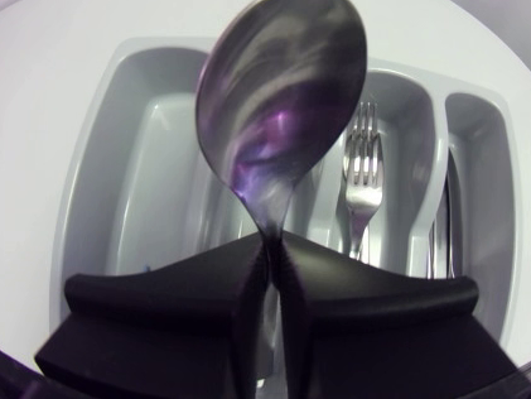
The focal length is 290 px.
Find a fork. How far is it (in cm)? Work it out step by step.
Location: (361, 188)
Edge pixels: (363, 102), (363, 235)
Size in the image = 235 - 102 = 133 px
True size ~ 8.5 cm
Distance = focal length * true size / size in the image = 290 * 8.5 / 133 = 18.5 cm
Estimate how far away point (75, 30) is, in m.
0.255
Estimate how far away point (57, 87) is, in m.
0.227
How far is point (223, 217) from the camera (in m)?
0.182
